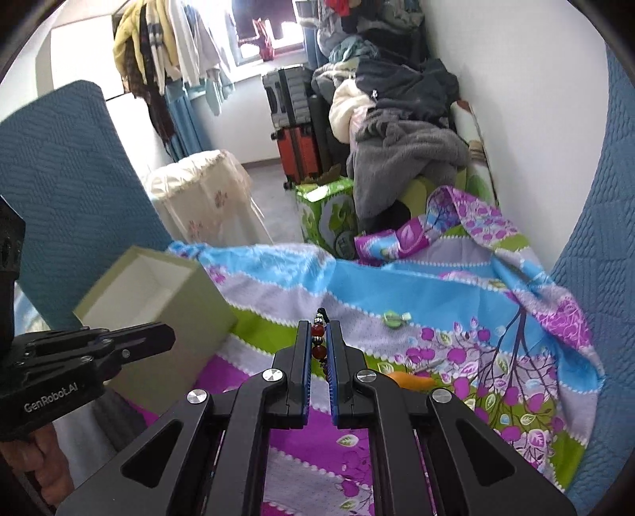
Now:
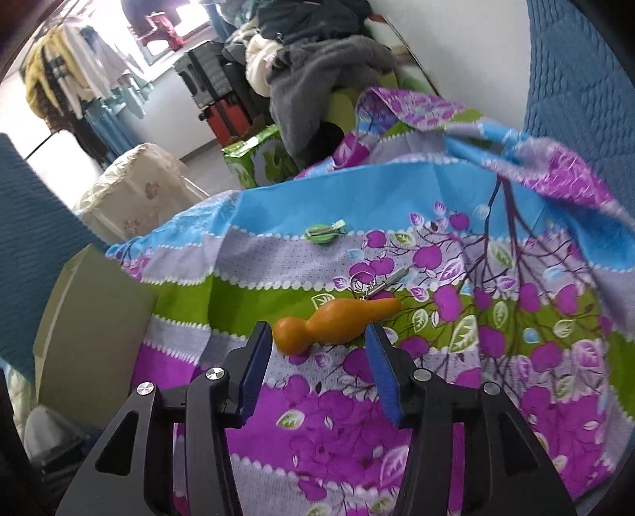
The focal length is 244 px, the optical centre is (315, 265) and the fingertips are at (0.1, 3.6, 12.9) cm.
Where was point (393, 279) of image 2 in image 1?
[432, 364]
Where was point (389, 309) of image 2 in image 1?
[426, 383]
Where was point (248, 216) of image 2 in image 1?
[338, 285]
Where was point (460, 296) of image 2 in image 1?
[470, 386]
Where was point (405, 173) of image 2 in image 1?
[460, 290]
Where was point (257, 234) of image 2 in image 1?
[344, 303]
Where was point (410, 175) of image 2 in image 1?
[462, 292]
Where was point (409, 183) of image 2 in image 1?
[460, 299]
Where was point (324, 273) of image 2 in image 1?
[389, 349]
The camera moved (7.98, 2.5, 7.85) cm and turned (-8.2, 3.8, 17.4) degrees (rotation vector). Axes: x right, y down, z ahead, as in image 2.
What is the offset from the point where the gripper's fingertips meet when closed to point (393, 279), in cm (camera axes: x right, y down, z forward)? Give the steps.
Match in image 1: (432, 364)
Lens distortion: too large to triangulate
Depth ≈ 17.4 cm
Right of the camera ≈ 5.8 cm
Down from the camera ≈ 1.1 cm
From the fingertips = (right, down, depth) - fingertips = (5.8, 1.1, 17.4) - (0.1, 3.6, 12.9) = (5.7, -2.5, 4.5) cm
Would closing now pinch that exact spot? no
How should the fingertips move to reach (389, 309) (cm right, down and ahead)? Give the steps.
Match in image 1: (426, 383)
Lens distortion: too large to triangulate
Depth ≈ 15.4 cm
Right of the camera ≈ 4.9 cm
Down from the camera ≈ 2.9 cm
From the fingertips = (right, down, depth) - fingertips = (4.9, 2.9, 15.4) - (0.1, 3.6, 12.9) = (4.8, -0.7, 2.5) cm
Would closing now pinch that exact spot? no
